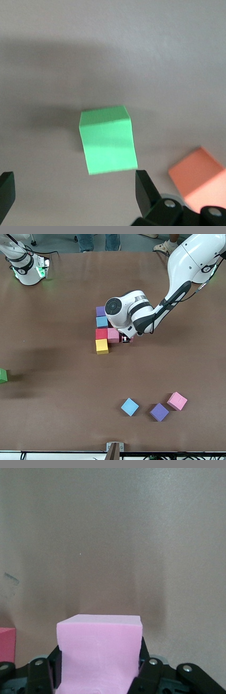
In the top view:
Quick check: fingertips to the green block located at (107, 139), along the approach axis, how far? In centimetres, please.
About 7.6 cm.

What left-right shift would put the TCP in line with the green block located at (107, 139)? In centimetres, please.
3.4 cm to the right, more or less.

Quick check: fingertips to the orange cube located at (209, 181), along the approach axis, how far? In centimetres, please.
About 7.2 cm, forward only.

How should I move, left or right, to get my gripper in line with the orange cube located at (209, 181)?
The orange cube located at (209, 181)? right.

